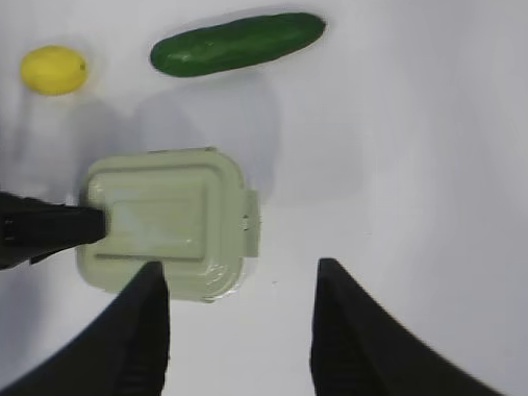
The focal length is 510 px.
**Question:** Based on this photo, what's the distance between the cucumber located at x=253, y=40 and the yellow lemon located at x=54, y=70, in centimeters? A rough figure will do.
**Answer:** 20

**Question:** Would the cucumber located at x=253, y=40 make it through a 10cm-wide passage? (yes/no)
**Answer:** Yes.

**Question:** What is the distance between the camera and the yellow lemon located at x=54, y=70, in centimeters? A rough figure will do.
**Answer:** 52

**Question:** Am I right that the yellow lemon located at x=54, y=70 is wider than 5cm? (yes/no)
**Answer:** Yes.

